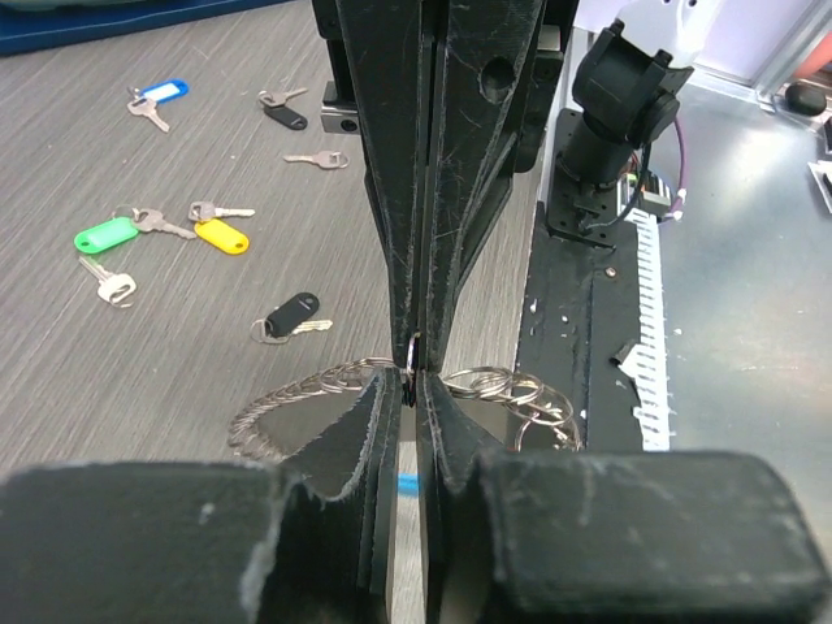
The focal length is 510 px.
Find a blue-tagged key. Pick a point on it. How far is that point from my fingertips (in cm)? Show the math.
Where the fingertips would meet: pixel (405, 377), depth: about 14.9 cm
Blue-tagged key: pixel (169, 90), depth: about 49.7 cm
Ahead = object depth - fingertip depth = 49.7 - 14.9 = 34.8 cm
Right of the fingertips: about -24.0 cm
Down from the fingertips: about -23.9 cm
Distance = sqrt(ahead^2 + right^2 + down^2) = sqrt(34.8^2 + (-24.0)^2 + (-23.9)^2) = 48.6 cm
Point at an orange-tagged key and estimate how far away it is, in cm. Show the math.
Pixel: (215, 230)
Edge pixels: (199, 222), (246, 250)
Size in the image = sqrt((246 - 199)^2 + (250 - 222)^2) = 55 px
True size: about 4.6 cm
Depth = focal length * true size / size in the image = 510 * 4.6 / 55 = 42.7 cm
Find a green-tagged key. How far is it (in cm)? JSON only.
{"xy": [113, 233], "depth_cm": 39.6}
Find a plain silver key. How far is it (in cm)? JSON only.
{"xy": [148, 220], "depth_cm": 41.2}
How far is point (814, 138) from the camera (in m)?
0.667
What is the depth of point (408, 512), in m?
0.330
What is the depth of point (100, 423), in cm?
32.6
